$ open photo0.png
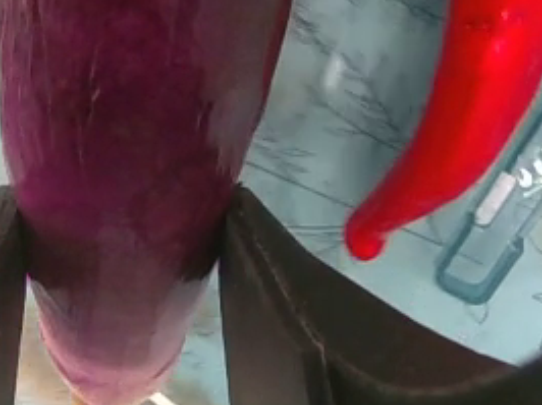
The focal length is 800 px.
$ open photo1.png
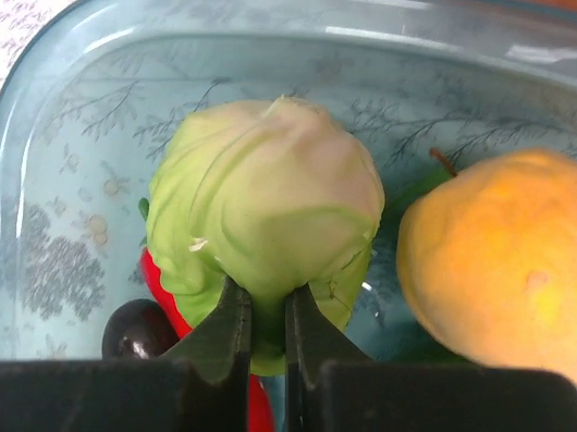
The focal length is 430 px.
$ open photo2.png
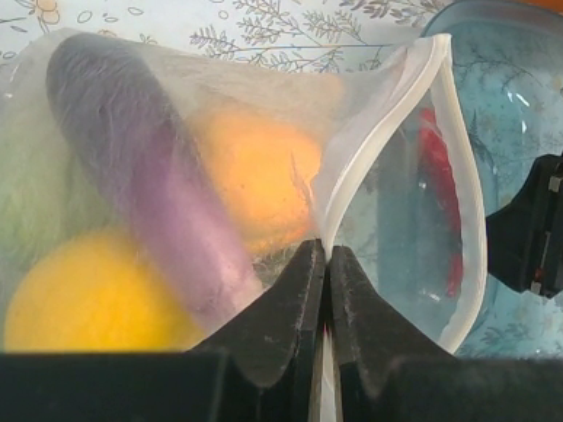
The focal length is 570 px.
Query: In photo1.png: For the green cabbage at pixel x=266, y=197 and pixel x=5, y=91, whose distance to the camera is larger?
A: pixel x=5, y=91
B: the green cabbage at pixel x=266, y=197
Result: A
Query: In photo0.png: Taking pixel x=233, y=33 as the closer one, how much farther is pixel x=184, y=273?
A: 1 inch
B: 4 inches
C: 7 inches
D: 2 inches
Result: A
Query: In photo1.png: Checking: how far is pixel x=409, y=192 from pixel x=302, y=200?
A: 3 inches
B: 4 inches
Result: B
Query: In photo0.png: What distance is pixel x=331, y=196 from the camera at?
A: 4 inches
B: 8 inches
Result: B
